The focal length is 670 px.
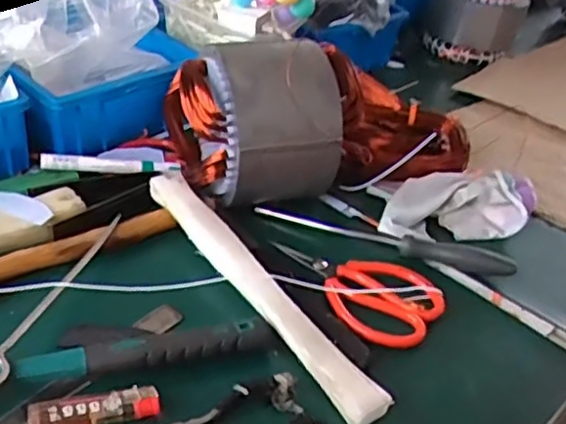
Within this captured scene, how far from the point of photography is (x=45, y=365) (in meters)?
0.46

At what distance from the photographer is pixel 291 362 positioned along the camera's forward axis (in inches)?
20.03

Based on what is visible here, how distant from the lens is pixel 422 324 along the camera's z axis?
0.56 metres

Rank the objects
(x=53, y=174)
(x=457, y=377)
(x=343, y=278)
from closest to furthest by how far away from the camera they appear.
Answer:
1. (x=457, y=377)
2. (x=343, y=278)
3. (x=53, y=174)

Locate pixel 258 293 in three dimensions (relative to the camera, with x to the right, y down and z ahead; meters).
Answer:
(-0.020, 0.067, 0.548)

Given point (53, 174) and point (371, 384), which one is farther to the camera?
point (53, 174)

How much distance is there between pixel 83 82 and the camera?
74.2 centimetres

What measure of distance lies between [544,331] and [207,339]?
28.9 centimetres

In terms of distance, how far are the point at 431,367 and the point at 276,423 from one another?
0.14 metres

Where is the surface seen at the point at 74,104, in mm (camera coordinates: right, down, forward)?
(-207, -108, 662)

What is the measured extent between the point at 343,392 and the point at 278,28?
45.3 cm

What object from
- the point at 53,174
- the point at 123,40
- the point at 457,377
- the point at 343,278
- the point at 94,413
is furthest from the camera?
the point at 123,40

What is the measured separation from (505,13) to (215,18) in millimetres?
454

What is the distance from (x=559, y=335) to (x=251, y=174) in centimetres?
30.1

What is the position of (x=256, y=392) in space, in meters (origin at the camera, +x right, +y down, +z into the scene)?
(-0.019, 0.130, 0.483)

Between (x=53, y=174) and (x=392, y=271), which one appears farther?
(x=53, y=174)

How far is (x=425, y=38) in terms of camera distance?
1.10 metres

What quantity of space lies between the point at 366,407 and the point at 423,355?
0.09 meters

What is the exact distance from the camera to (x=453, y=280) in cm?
61.5

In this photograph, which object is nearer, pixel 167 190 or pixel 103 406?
pixel 103 406

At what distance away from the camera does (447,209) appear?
2.261 feet

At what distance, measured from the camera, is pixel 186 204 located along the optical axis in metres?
0.61

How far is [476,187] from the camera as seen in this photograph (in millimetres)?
691
